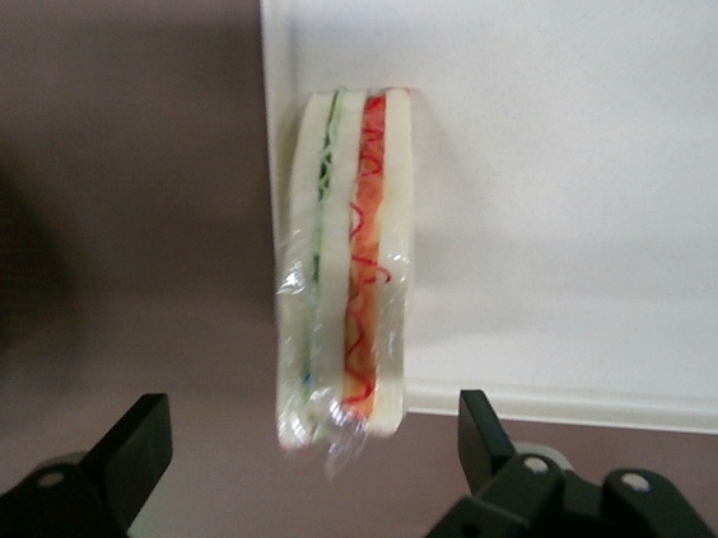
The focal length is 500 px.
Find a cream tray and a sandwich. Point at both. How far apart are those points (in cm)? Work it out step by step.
Cream tray: pixel (578, 182), depth ≈ 24.2 cm
Sandwich: pixel (345, 266), depth ≈ 18.1 cm
Gap across the image ≈ 11.7 cm
Depth gap = 24.2 - 18.1 = 6.1 cm
Total distance = sqrt(gap across the image^2 + depth gap^2) = sqrt(11.7^2 + 6.1^2) = 13.2 cm
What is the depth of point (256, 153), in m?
0.25
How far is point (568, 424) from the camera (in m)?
0.32
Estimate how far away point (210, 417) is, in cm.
34.1
